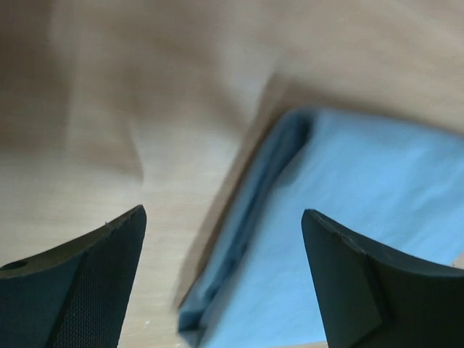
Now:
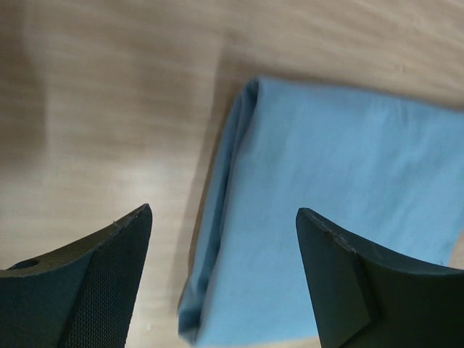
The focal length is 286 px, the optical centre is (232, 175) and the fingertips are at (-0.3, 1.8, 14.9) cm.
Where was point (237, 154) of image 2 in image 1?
[275, 180]
